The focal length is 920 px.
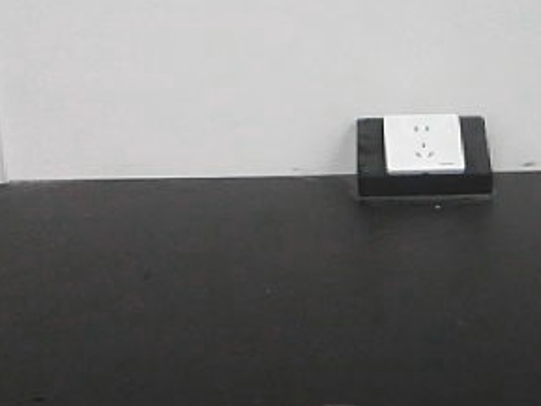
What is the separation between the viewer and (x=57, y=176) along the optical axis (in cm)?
111.0

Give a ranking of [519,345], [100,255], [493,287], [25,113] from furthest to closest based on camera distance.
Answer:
[25,113], [100,255], [493,287], [519,345]

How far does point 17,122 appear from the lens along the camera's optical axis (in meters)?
1.092

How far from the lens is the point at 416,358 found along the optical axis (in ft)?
2.129

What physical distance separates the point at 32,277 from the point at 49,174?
0.305m

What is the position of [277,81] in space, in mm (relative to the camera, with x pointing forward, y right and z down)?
(1059, 9, -139)

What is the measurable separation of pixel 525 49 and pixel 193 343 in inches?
21.94

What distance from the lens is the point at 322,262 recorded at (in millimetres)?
826

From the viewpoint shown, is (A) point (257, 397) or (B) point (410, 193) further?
(B) point (410, 193)

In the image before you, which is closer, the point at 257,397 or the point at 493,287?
the point at 257,397

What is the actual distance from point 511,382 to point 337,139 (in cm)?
51.1

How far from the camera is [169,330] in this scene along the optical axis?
711 millimetres

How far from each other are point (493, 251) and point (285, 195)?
0.265 meters

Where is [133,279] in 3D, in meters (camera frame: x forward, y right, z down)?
(0.810, -0.120, 0.067)

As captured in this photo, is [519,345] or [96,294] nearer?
[519,345]

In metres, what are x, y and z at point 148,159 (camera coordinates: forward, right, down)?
(1.097, -0.144, -0.051)

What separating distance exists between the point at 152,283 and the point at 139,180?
31.4 cm

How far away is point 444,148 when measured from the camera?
3.308 feet

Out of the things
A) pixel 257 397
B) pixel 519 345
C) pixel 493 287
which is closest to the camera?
pixel 257 397

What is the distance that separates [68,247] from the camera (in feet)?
2.920

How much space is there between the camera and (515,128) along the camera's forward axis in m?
1.060

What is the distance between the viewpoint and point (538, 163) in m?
1.071

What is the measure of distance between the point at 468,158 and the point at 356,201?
132 millimetres
